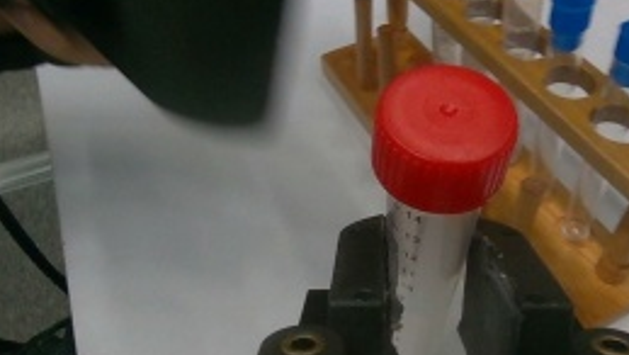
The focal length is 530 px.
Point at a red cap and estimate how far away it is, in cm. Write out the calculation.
Position in the image: (445, 122)
Edge pixels: (444, 66), (444, 212)
Apparent size = 212 − 66 = 146 px
Actual size ≈ 1.8 cm
Depth = focal length × actual size ÷ apparent size = 530 × 1.8 ÷ 146 = 6.5 cm
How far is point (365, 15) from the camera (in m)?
0.289
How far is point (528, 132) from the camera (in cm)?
25.5
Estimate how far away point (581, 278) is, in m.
0.247
